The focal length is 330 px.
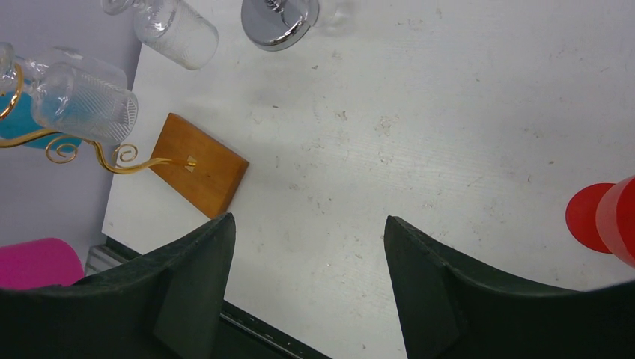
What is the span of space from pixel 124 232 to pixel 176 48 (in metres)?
0.490

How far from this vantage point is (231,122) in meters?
0.587

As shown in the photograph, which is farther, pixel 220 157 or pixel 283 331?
pixel 220 157

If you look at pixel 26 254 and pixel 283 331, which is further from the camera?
pixel 283 331

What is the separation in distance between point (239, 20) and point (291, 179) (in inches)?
12.59

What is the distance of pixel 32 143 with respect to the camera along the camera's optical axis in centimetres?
41.2

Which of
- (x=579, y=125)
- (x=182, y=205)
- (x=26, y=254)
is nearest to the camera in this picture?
(x=26, y=254)

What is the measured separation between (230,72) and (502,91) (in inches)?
17.47

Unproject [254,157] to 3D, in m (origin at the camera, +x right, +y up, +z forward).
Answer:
(-0.103, 0.037, 0.558)

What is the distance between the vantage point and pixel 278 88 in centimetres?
54.7

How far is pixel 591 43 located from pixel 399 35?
0.729ft

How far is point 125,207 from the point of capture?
2.315 feet

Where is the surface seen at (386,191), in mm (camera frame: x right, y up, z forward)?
(100, -17, 454)

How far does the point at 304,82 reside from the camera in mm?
526

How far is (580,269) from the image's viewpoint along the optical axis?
35.2cm

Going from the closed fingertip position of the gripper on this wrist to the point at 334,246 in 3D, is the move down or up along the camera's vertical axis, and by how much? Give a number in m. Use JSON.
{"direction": "down", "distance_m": 0.082}

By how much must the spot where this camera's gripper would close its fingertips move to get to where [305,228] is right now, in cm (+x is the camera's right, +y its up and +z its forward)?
(-1.1, -5.9, 35.5)

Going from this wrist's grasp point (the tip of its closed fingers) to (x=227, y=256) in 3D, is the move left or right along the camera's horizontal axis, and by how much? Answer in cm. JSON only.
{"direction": "left", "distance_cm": 3.3}

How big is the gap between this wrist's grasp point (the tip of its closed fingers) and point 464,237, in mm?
324

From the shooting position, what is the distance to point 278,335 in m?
0.518

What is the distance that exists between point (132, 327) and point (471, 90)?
0.446 m

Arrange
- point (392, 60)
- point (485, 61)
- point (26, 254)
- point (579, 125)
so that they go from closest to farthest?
point (26, 254) → point (579, 125) → point (485, 61) → point (392, 60)

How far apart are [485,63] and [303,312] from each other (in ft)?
1.413

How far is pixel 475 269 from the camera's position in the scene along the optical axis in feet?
0.274

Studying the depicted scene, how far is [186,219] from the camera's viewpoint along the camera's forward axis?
0.619 m

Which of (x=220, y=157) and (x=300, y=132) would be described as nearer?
(x=300, y=132)

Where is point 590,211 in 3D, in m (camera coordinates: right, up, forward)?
(0.300, -0.035, 0.349)
